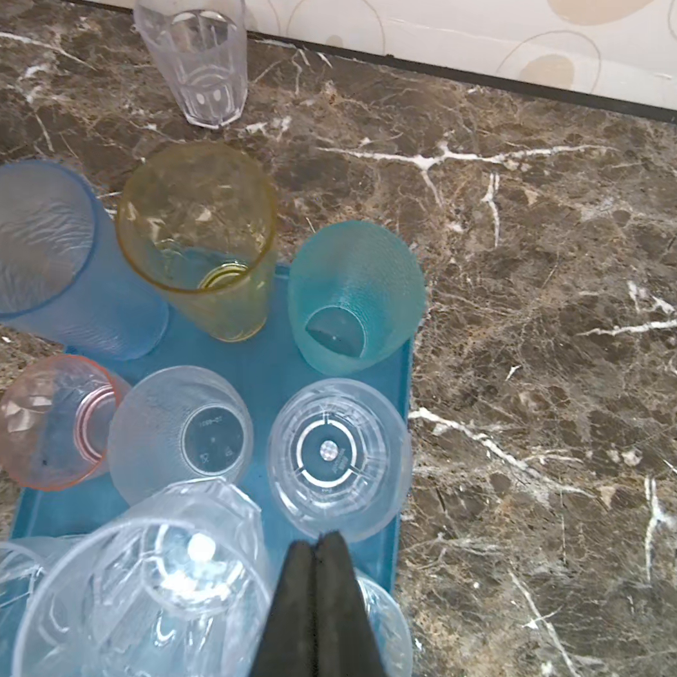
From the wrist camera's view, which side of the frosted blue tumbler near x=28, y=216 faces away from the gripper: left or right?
Left
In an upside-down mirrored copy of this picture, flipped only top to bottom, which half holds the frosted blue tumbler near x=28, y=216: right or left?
Left
